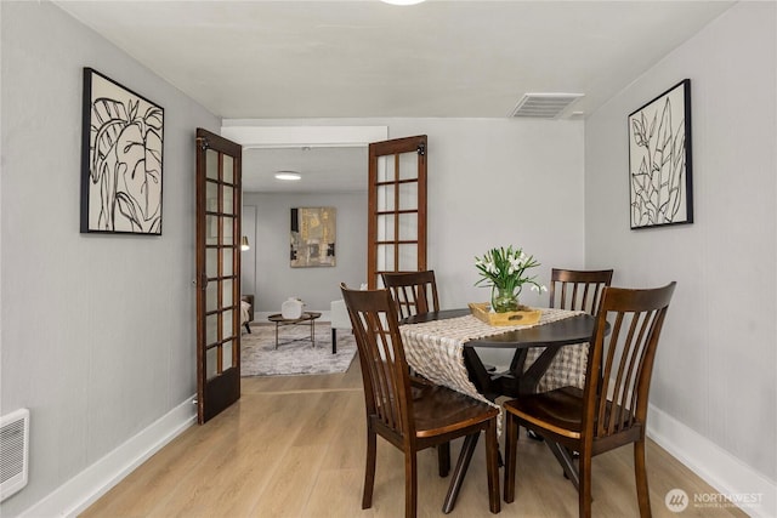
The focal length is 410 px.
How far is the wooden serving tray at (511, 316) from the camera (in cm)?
221.1
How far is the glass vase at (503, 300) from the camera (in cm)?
229.7
